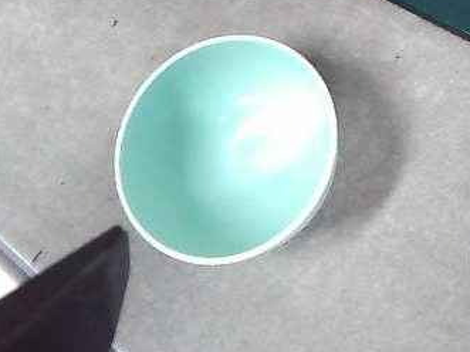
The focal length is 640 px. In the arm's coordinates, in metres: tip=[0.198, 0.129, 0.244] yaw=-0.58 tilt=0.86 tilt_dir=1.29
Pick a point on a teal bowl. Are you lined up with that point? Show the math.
Teal bowl: pixel (227, 136)
Spot straight below the gripper: (440, 335)
Gap right in the picture: about -0.114 m
Gap up in the picture: about 0.112 m
Picture right, in the arm's axes = (cos(yaw), sin(yaw)) = (cos(-0.58), sin(-0.58)) = (0.836, -0.548)
Picture up, in the arm's axes = (-sin(yaw), cos(yaw)) = (0.548, 0.836)
Move = gap right * picture right + gap up * picture up = -0.114 * (0.836, -0.548) + 0.112 * (0.548, 0.836) = (-0.034, 0.156) m
Goal = tip + move = (0.198, 0.129) + (-0.034, 0.156) = (0.164, 0.285) m
Length of the move = sqrt((-0.034)^2 + 0.156^2) = 0.160 m
Lined up (within 0.02 m)? 0.160 >= 0.02, so no
